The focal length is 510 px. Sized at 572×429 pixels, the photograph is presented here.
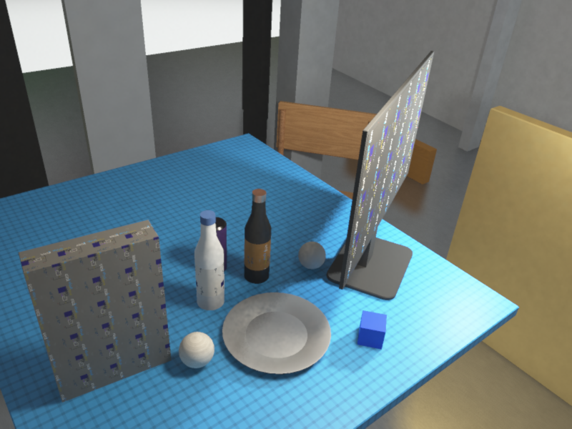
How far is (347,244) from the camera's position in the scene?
0.921 metres

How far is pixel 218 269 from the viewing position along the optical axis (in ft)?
3.438

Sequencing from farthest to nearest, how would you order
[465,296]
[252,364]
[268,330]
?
[465,296], [268,330], [252,364]

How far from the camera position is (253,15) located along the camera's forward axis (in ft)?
8.241

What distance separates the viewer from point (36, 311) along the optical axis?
0.769 m

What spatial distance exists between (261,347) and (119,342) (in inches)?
10.96

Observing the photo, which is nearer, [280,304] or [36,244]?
[280,304]

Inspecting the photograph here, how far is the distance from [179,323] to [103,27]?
6.978ft

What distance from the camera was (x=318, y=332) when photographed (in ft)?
3.438

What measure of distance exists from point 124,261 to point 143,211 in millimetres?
618

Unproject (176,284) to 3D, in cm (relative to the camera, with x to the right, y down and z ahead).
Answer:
(-25.2, 16.0, 116.4)

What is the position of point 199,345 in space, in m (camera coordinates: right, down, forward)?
(-0.161, 0.243, 0.936)

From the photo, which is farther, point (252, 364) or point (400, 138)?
point (400, 138)

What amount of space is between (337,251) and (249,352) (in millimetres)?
407

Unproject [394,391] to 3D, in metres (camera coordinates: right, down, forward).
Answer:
(0.204, 0.333, 0.951)

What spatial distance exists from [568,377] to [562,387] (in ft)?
0.214

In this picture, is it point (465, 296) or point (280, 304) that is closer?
point (280, 304)

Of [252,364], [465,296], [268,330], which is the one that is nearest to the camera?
[252,364]

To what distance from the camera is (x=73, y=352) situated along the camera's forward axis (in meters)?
0.847

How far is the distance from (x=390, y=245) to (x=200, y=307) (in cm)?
51.9

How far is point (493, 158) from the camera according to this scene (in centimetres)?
190.0

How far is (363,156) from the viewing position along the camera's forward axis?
82.0 cm

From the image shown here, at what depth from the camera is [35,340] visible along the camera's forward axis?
3.292 ft
